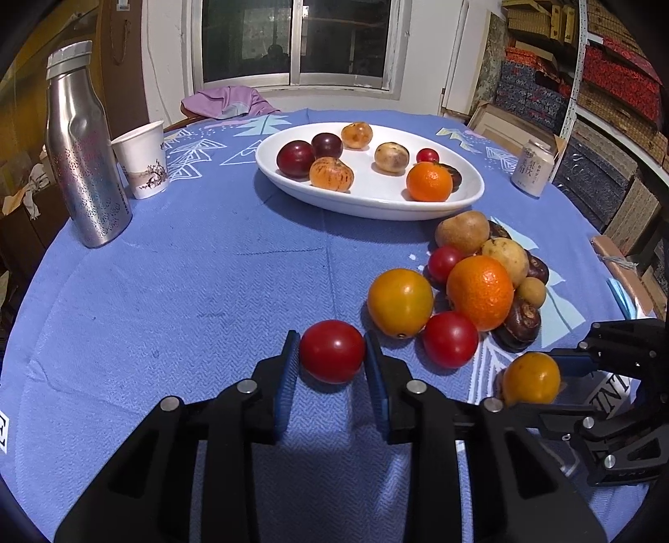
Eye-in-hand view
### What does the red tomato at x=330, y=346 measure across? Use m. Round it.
0.03 meters

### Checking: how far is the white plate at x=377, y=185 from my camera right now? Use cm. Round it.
26 centimeters

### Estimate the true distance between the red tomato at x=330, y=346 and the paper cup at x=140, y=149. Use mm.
288 millimeters

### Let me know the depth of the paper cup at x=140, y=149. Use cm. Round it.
20 centimeters

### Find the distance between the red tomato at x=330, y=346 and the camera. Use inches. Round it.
4 inches

